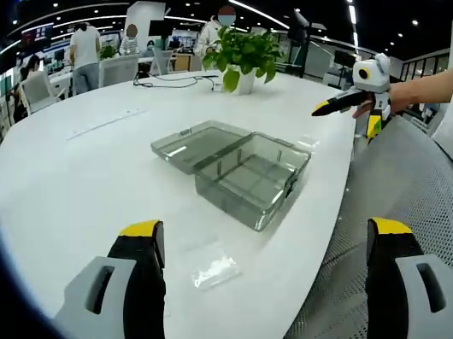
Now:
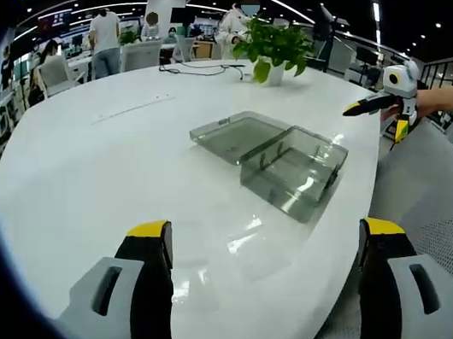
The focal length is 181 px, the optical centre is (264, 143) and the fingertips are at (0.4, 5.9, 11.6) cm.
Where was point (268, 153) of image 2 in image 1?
[226, 161]
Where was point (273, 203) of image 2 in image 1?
[228, 212]
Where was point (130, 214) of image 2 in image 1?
[97, 225]
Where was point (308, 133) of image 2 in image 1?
[269, 138]
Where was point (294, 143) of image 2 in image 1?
[256, 149]
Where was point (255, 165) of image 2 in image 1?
[212, 174]
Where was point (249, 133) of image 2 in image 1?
[208, 142]
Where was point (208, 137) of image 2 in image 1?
[168, 148]
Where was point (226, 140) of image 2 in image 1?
[186, 151]
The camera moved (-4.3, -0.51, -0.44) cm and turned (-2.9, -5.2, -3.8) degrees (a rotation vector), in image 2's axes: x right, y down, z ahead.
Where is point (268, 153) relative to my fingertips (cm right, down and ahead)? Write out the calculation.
Match in image 1: (226, 161)
Lens distortion: small
With the camera's turn undone = (226, 161) rotated by (2.9, 5.2, 3.8) degrees = (242, 150)
Disparity in x = 242 - 268 = -26 px
Pixels from centre = 242 - 264 = -22 px
Depth = (focal length × move right - pixels from centre × move ahead) / disparity = (181 × (-4.3) - (-22) × (-0.44)) / (-26) = (-778.3 - 9.68) / (-26) = -787.98 / (-26) = 30.3 cm
Right of the camera = (x - centre x) × depth / focal length = (268 - 264) × 30.3 / 181 = 0.7 cm
Down from the camera = (y - centre y) × depth / focal length = (153 - 143) × 30.3 / 181 = 1.7 cm
From the fingertips = (right, down, depth) - fingertips = (0.7, 1.7, 30.3) - (0.4, 5.9, 11.6) = (0.3, -4.2, 18.7) cm
Is that point where the fingertips would close? no
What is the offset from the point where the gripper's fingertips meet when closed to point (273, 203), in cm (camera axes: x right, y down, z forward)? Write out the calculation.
Match in image 1: (228, 212)
Lens distortion: too large to triangulate
Depth ≈ 22.9 cm
Right of the camera ≈ 1.3 cm
Down from the camera ≈ 8.0 cm
From the fingertips = (right, down, depth) - fingertips = (1.3, 8.0, 22.9) - (0.4, 5.9, 11.6) = (0.9, 2.1, 11.3) cm
Is that point where the fingertips would close? no
